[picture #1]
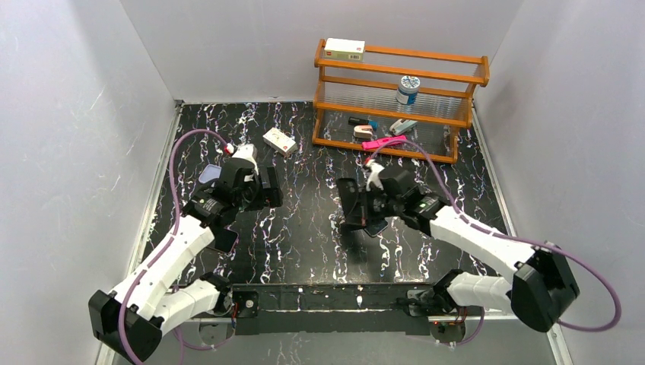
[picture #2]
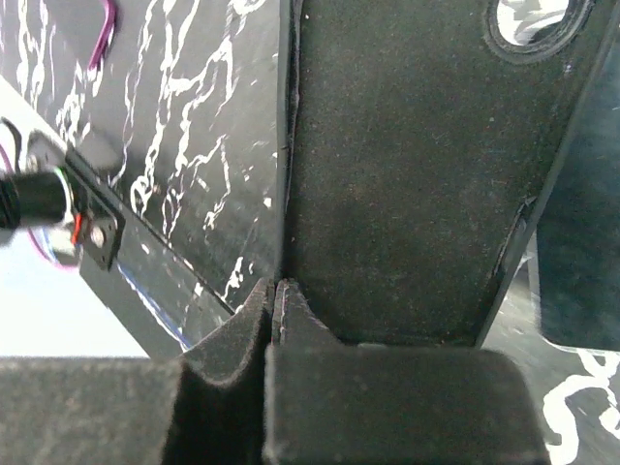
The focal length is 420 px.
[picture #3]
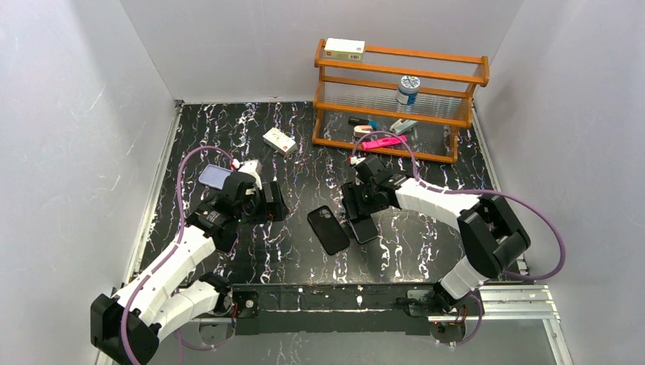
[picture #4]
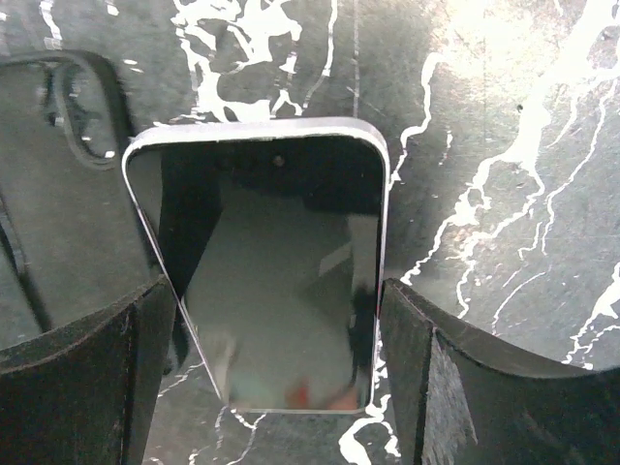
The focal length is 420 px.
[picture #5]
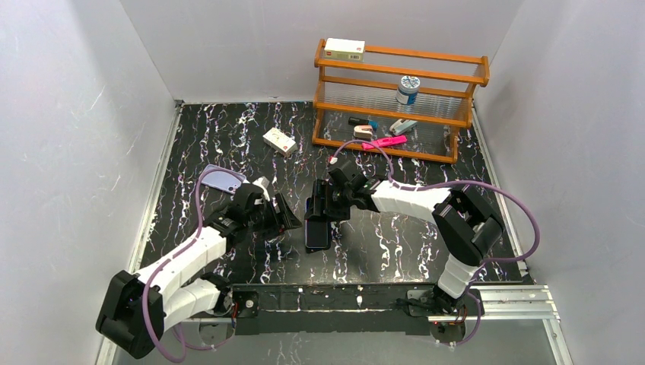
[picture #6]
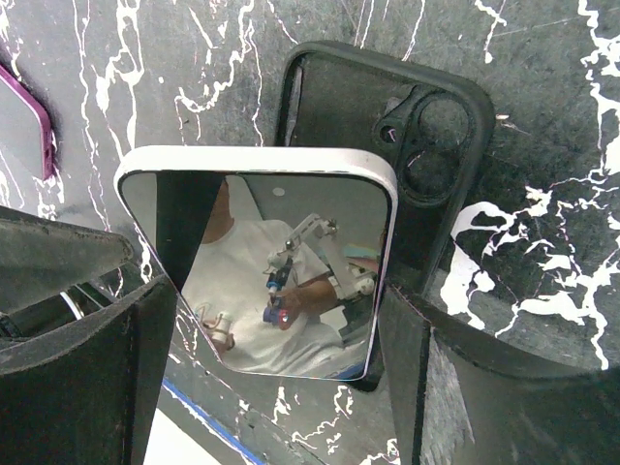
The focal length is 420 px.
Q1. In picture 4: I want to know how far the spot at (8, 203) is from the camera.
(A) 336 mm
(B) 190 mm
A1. B

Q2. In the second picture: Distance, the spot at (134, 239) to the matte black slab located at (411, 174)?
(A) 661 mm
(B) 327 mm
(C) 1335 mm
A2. B

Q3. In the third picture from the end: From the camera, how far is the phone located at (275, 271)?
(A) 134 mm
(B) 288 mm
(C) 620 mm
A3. A

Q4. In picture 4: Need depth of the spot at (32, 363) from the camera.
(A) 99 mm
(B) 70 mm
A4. B

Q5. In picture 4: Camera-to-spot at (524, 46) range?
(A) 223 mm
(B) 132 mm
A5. B

